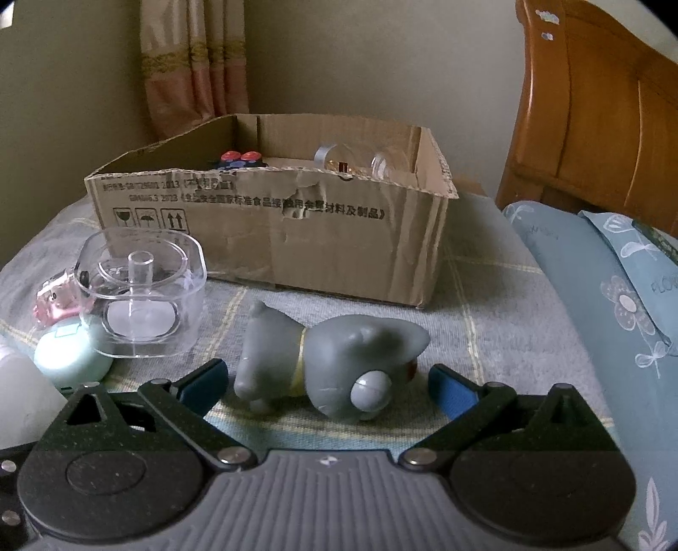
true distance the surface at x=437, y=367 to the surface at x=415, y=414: 1.2 inches
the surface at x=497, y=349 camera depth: 6.7 inches
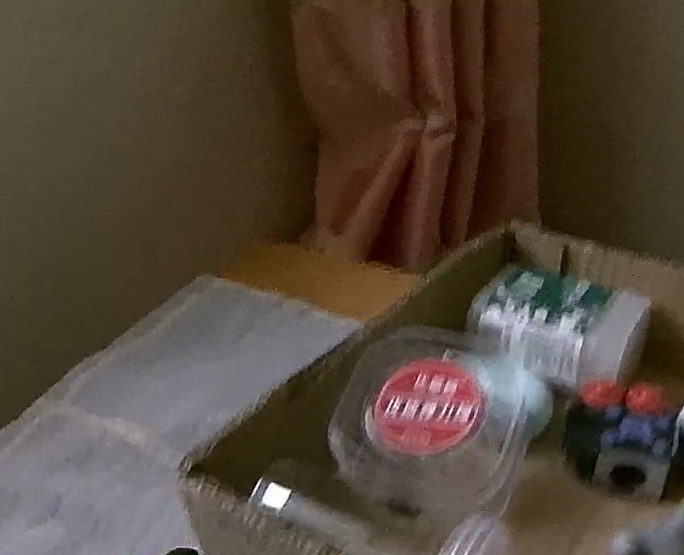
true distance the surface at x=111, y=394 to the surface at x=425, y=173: 16.2 inches
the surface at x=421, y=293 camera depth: 14.1 inches
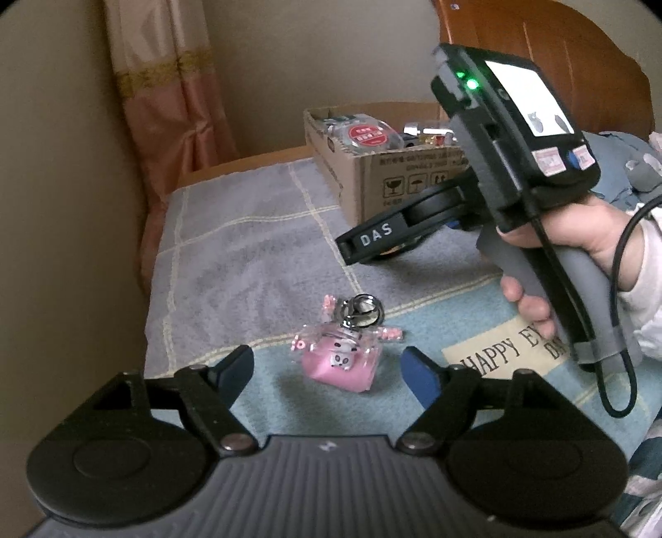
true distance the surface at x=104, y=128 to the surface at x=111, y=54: 6.7 inches
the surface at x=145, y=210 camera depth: 25.6 inches
